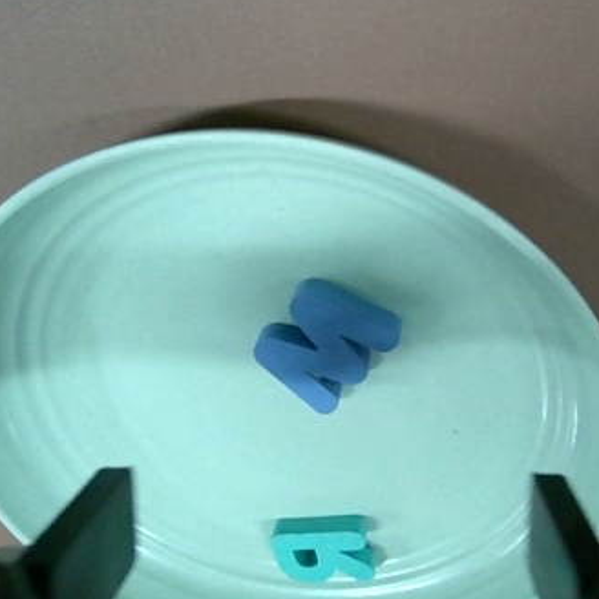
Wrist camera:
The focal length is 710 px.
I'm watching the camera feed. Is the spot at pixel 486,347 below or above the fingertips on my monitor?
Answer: above
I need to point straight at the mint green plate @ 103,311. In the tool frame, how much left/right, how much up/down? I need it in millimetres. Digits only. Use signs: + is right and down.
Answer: [-73, -38]
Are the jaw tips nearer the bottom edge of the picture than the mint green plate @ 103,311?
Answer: yes
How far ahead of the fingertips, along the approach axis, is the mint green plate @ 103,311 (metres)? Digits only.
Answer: 0.054
